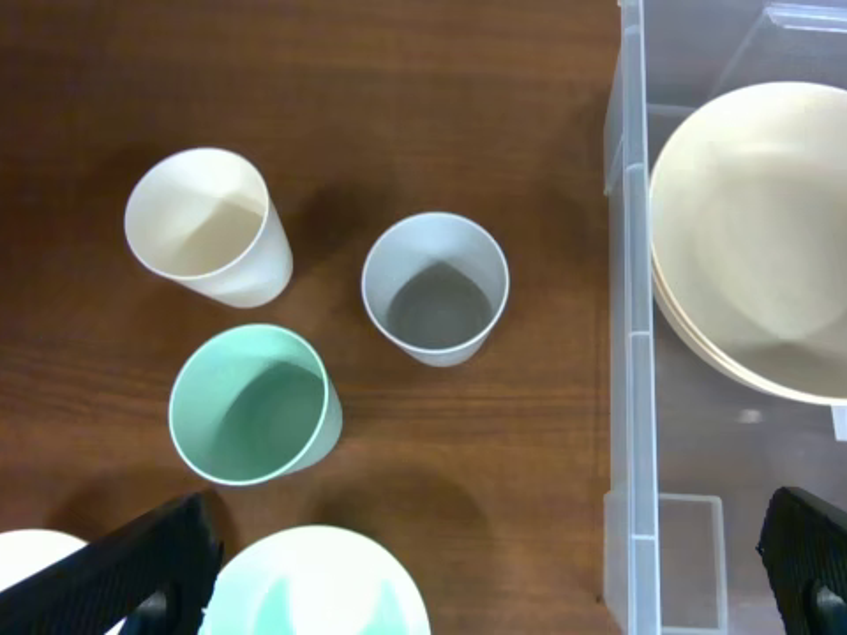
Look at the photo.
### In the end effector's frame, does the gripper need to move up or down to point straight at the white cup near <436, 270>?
down

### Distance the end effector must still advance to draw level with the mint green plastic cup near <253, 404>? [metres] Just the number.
0.217

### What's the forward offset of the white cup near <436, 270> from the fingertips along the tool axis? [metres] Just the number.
0.270

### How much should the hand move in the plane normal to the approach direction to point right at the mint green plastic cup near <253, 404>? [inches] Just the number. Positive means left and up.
(5.8, -5.0)

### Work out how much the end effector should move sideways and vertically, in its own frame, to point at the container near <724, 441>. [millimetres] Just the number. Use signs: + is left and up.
(-145, -157)

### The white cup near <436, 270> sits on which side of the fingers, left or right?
left

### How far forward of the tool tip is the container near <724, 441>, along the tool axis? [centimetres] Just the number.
22.0

